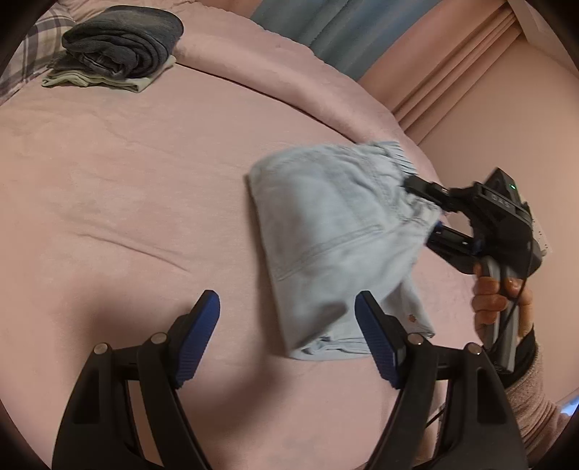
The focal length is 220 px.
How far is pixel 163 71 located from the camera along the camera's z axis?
0.30 m

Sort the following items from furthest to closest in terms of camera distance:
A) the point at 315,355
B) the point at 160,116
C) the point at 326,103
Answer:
the point at 326,103 > the point at 160,116 > the point at 315,355

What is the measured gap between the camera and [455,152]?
117.0 cm

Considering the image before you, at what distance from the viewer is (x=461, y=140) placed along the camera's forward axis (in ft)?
3.69

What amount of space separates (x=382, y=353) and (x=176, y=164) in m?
0.24

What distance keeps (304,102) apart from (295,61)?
308 millimetres

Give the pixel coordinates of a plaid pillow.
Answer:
[25, 65]

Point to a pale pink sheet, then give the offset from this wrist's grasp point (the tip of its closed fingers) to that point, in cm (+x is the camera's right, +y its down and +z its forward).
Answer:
(126, 202), offset (-14.3, -6.4, 2.2)

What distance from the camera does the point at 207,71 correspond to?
37.0cm

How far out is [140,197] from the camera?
0.16 meters

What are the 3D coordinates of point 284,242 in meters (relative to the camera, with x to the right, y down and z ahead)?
(-0.006, 0.005, 0.178)

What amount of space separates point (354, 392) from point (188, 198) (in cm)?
24.8

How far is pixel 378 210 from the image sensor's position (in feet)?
0.56

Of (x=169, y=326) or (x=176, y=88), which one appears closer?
(x=169, y=326)

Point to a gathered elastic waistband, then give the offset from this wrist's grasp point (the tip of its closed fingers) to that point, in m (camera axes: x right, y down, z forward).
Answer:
[333,238], offset (0.031, -0.033, 0.029)

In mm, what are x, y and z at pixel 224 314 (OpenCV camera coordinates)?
(-50, 59, 155)

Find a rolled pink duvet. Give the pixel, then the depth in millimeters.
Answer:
(274, 68), 414 millimeters

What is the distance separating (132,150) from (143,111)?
9.4cm

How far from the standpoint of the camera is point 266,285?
0.19 metres

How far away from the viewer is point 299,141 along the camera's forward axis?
40.4cm

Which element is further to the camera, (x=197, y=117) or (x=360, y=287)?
(x=197, y=117)
